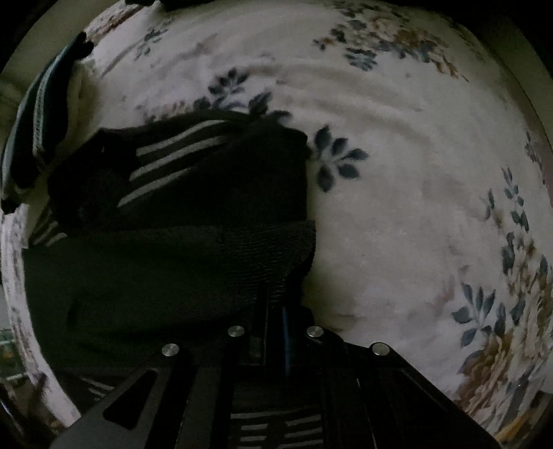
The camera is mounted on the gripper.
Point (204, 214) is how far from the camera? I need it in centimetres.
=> 17.3 cm
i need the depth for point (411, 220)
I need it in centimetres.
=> 15.8 cm
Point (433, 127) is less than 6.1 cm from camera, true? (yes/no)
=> No
